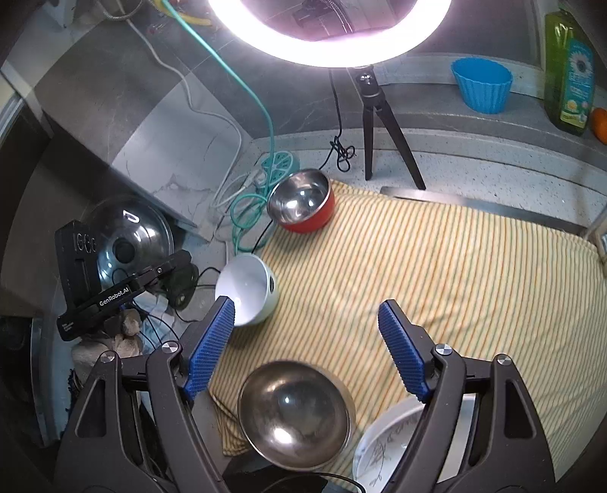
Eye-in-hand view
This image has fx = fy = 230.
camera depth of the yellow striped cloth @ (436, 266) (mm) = 268
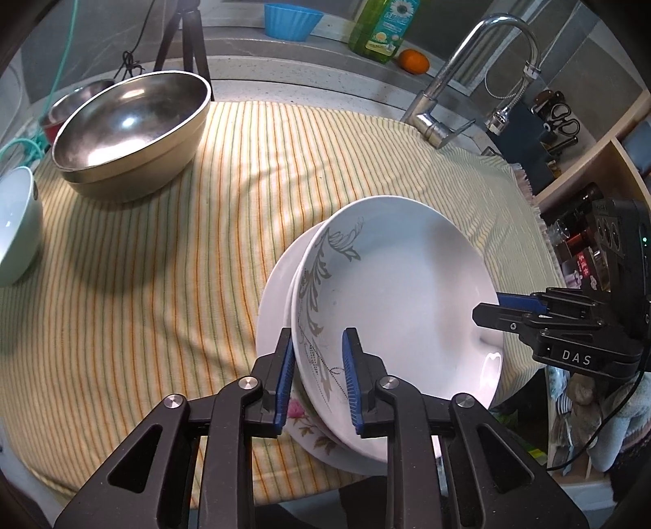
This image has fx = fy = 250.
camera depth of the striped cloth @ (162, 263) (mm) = 158
